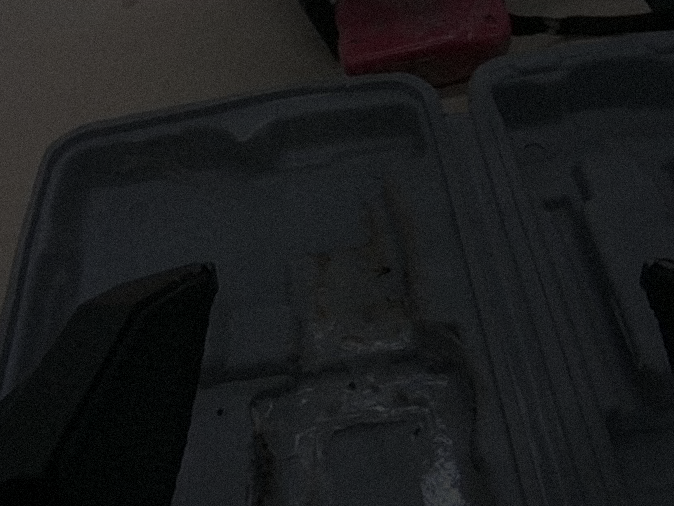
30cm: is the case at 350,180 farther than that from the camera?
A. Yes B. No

B

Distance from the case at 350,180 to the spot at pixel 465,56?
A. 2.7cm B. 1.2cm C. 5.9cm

C

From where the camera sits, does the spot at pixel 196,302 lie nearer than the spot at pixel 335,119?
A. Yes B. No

A

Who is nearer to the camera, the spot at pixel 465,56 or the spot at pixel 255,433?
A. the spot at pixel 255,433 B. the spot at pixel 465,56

A

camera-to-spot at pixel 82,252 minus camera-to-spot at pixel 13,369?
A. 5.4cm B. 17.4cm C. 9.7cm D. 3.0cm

D

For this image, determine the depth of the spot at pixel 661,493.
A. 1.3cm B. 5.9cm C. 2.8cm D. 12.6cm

D

